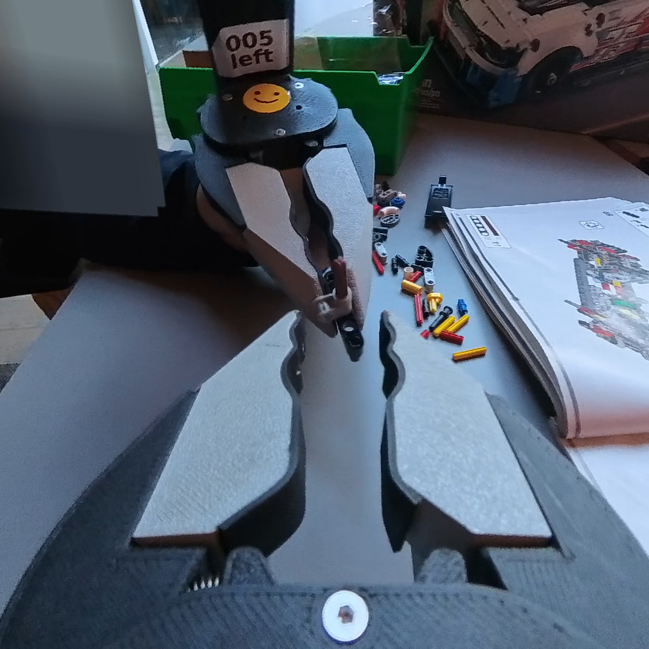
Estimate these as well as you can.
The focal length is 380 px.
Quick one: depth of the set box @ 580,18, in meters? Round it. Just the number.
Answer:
0.47
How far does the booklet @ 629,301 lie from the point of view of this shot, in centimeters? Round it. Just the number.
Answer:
26
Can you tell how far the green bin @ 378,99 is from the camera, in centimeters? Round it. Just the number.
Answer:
41
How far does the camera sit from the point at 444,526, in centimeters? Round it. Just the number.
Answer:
6
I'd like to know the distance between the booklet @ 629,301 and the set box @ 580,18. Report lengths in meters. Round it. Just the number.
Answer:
0.42
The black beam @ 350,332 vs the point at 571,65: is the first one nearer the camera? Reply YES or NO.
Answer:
YES
